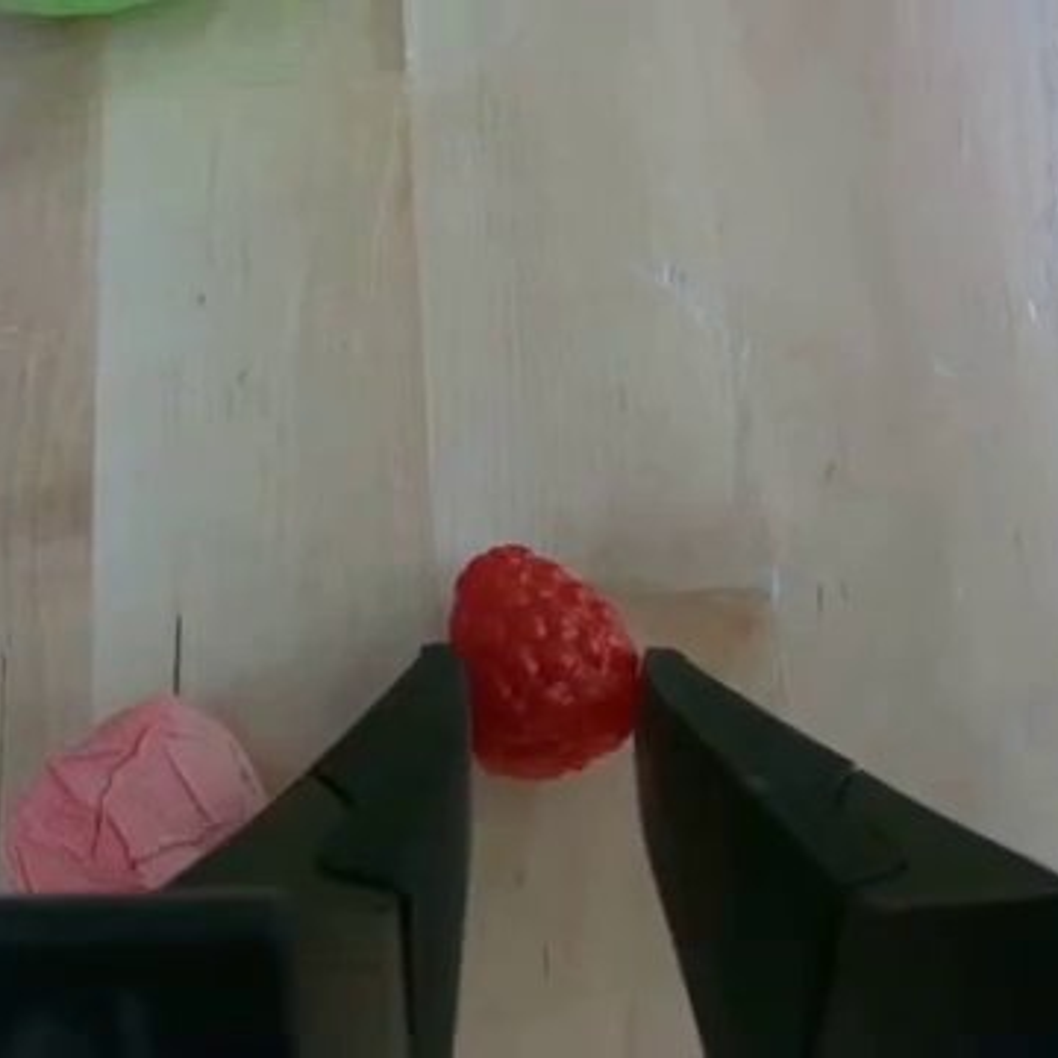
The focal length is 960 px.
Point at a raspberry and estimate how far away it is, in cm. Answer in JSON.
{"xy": [536, 633], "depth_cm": 10.6}
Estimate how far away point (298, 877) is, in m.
0.060
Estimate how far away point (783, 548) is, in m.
0.125
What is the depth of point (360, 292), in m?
0.134
